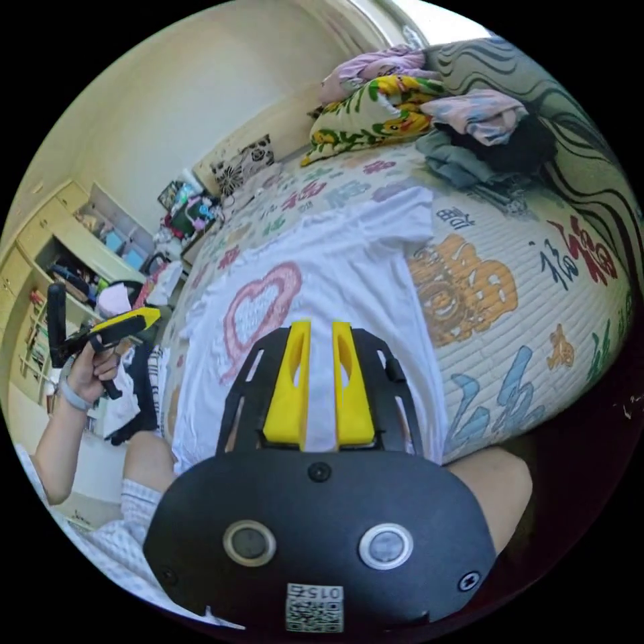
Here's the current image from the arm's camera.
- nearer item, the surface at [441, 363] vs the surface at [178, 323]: surface at [441, 363]
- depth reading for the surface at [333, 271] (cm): 34
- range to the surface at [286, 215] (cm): 59
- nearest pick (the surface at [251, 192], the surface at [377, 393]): surface at [377, 393]
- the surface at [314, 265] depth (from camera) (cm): 37
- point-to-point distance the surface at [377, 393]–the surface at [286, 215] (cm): 68
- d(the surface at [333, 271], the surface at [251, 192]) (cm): 135
